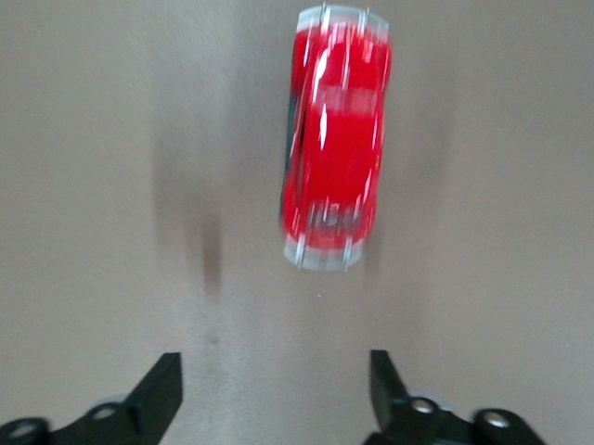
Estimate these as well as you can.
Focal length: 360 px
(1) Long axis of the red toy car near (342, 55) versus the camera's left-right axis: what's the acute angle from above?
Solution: 83 degrees.
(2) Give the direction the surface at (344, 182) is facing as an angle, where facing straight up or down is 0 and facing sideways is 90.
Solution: 6 degrees.
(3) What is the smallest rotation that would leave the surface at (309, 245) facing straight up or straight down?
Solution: 30 degrees.
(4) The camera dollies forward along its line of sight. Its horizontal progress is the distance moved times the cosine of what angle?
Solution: 80 degrees.
